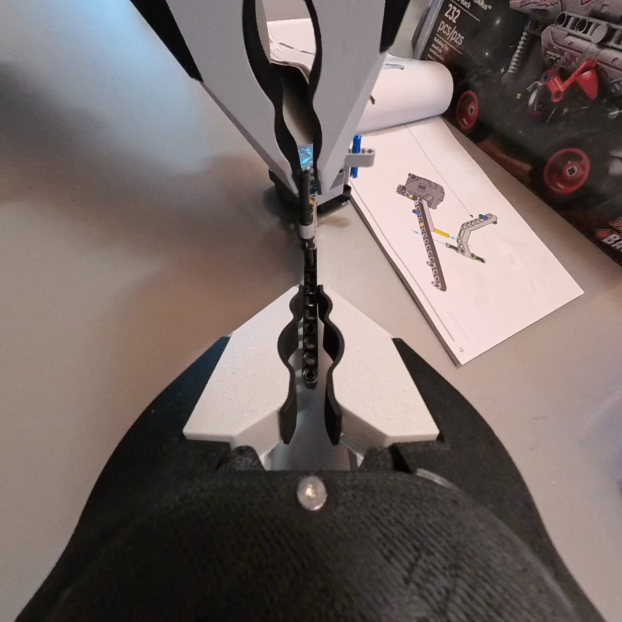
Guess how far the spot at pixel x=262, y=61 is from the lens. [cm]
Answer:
9 cm
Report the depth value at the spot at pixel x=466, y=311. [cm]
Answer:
18 cm
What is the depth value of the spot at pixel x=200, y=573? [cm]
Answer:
4 cm
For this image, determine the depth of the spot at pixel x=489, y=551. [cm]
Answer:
4 cm
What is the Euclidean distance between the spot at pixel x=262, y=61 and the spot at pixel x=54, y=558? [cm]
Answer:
22 cm
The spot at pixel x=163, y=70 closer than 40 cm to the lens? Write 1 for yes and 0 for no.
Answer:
1
